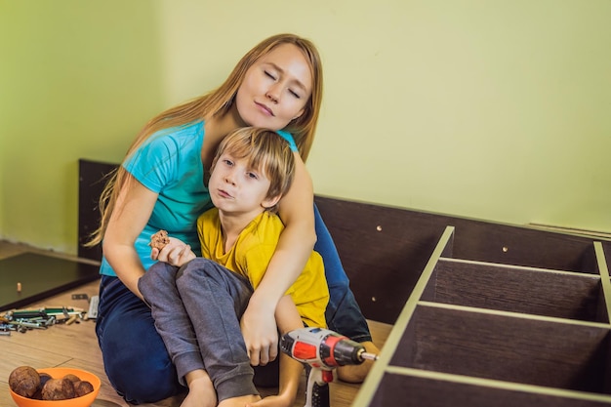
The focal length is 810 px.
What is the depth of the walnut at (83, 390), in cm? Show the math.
Opposite edges: (74, 389), (94, 389)
True size ≈ 4.1 cm
Size in the image = 94 - 74 = 20 px
Distance = focal length * true size / size in the image = 810 * 4.1 / 20 = 166.0 cm
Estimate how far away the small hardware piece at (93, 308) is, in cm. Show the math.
Opposite edges: (94, 295), (90, 319)
True size ≈ 7.1 cm
Size in the image = sqrt((94 - 90)^2 + (319 - 295)^2) = 24 px
Distance = focal length * true size / size in the image = 810 * 7.1 / 24 = 239.6 cm
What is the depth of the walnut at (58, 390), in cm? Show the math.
Opposite edges: (41, 391), (74, 389)
True size ≈ 6.7 cm
Size in the image = sqrt((74 - 41)^2 + (391 - 389)^2) = 33 px
Distance = focal length * true size / size in the image = 810 * 6.7 / 33 = 164.5 cm
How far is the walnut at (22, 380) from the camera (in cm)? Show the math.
Opposite edges: (8, 382), (40, 382)
True size ≈ 6.5 cm
Size in the image = 40 - 8 = 32 px
Distance = focal length * true size / size in the image = 810 * 6.5 / 32 = 164.5 cm
